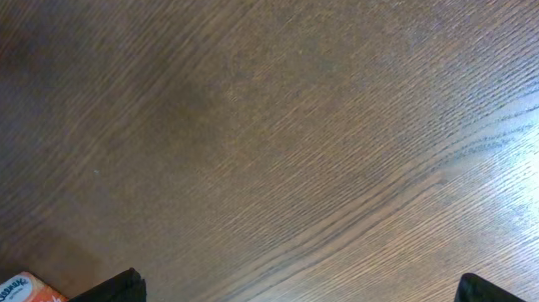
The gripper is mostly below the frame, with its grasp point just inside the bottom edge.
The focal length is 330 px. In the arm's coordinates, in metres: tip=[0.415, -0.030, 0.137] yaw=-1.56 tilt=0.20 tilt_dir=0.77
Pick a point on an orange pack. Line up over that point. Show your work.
Orange pack: at (24, 297)
Where the gripper would land: (327, 162)
Offset right in the image: about -0.252 m
Offset up in the image: about -0.122 m
Image right, in the arm's axes = (cos(yaw), sin(yaw)) = (cos(-1.56), sin(-1.56)) = (0.011, -1.000)
Image up, in the arm's axes = (-sin(yaw), cos(yaw)) = (1.000, 0.011)
Move = offset right * image right + offset up * image up = -0.252 * (0.011, -1.000) + (-0.122) * (1.000, 0.011) = (-0.125, 0.251) m
Target = tip + move = (0.415, -0.030) + (-0.125, 0.251) = (0.290, 0.221) m
Length of the move = sqrt((-0.125)^2 + 0.251^2) = 0.280 m
Lined up already (within 0.02 m)? 0.280 >= 0.02, so no
